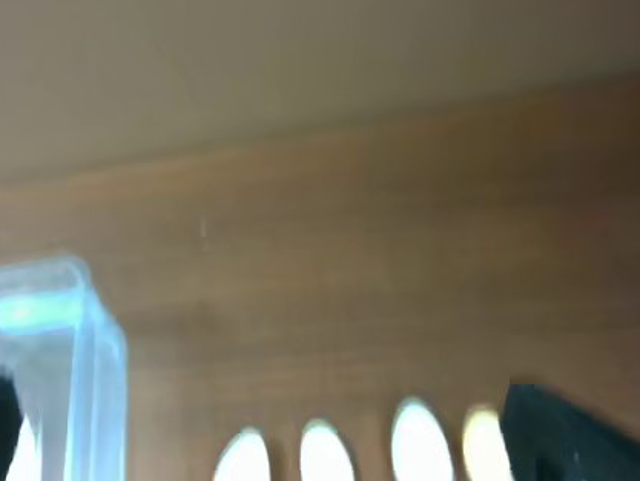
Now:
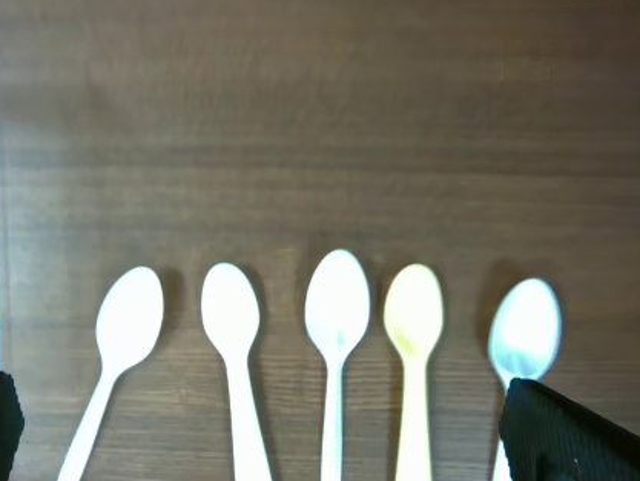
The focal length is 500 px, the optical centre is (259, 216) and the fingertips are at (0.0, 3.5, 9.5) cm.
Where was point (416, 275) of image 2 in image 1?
[484, 424]
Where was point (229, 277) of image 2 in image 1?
[323, 441]
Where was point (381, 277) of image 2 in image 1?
[453, 429]
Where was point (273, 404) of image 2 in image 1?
out of view
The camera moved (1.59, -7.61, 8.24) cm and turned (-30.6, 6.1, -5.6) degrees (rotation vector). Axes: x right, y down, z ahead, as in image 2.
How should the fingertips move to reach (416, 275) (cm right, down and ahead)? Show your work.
In image 1: (484, 424)
Lens distortion: small
Corrected for the turn = (484, 424) rotated by (30.6, -6.1, 5.6) degrees = (402, 159)
Parallax in y = 159 - 275 = -116 px
Pixels from centre = 159 - 216 = -57 px
Depth = (focal length * move down - pixels from centre * move ahead) / parallax = (500 * (-7.61) - (-57) * 8.24) / (-116) = (-3805 - (-469.68)) / (-116) = -3335.32 / (-116) = 28.8 cm
Right of the camera = (x - centre x) * depth / focal length = (416 - 259) * 28.8 / 500 = 9.0 cm
Down from the camera = (y - centre y) * depth / focal length = (275 - 216) * 28.8 / 500 = 3.4 cm
Offset = (right, down, depth) - fingertips = (9.0, 3.4, 28.8) - (0.0, 3.5, 9.5) = (9.0, -0.1, 19.3) cm
Is that point where the fingertips would close? no
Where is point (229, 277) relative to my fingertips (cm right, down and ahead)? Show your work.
In image 1: (323, 441)
Lens distortion: small
Corrected for the turn = (323, 441) rotated by (30.6, -6.1, 5.6) degrees = (258, 162)
Parallax in y = 162 - 277 = -115 px
Pixels from centre = 162 - 216 = -54 px
Depth = (focal length * move down - pixels from centre * move ahead) / parallax = (500 * (-7.61) - (-54) * 8.24) / (-115) = (-3805 - (-444.96)) / (-115) = -3360.04 / (-115) = 29.2 cm
Right of the camera = (x - centre x) * depth / focal length = (229 - 259) * 29.2 / 500 = -1.8 cm
Down from the camera = (y - centre y) * depth / focal length = (277 - 216) * 29.2 / 500 = 3.6 cm
Offset = (right, down, depth) - fingertips = (-1.8, 3.6, 29.2) - (0.0, 3.5, 9.5) = (-1.8, 0.1, 19.7) cm
Is that point where the fingertips would close? no
